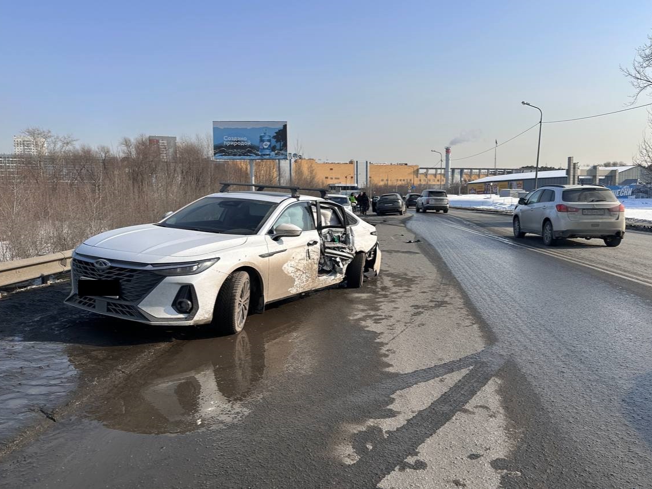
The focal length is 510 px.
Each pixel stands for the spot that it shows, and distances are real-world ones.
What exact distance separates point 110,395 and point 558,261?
10816mm

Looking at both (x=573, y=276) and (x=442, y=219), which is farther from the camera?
(x=442, y=219)

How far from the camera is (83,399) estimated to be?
397 centimetres

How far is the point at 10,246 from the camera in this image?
11.1m

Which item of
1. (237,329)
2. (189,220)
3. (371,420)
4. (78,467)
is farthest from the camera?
(189,220)

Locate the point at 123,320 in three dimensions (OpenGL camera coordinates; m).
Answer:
(-2.29, -0.86, -5.86)

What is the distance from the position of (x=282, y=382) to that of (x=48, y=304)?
3.98m

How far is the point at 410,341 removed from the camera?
569 cm

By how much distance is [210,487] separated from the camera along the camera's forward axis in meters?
2.83

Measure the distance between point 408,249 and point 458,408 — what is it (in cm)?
1091

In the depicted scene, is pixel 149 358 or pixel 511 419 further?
pixel 149 358

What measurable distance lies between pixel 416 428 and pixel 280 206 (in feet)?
13.0

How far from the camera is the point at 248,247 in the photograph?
5.80 meters

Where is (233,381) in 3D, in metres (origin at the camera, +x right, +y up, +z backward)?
(-0.79, -1.18, -4.40)

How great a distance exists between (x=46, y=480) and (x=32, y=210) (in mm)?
10803

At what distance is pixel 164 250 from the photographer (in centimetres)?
524

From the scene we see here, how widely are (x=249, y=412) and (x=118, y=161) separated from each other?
85.4 feet

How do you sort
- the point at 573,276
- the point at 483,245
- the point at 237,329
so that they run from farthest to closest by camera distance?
the point at 483,245 → the point at 573,276 → the point at 237,329

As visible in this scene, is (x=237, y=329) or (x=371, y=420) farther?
(x=237, y=329)

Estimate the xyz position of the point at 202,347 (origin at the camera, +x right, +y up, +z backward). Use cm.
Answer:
(-126, -105, -526)

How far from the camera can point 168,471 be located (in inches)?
117

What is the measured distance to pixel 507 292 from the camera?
8.44 metres

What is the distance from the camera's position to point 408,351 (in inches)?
208
